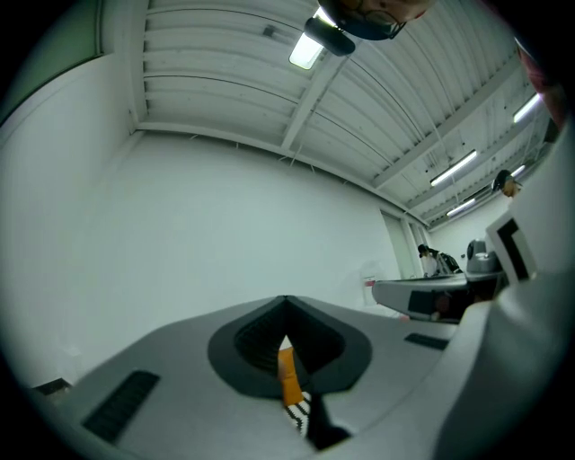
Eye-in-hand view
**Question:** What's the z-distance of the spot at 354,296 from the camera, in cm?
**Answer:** 134.6 cm

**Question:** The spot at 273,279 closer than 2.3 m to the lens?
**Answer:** yes

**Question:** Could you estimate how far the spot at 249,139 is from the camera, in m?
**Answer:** 1.448 m

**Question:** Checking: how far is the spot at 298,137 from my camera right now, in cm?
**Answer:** 163.3 cm

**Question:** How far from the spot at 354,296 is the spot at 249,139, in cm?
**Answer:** 221.9 cm

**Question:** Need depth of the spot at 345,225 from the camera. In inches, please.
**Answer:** 70.5 in

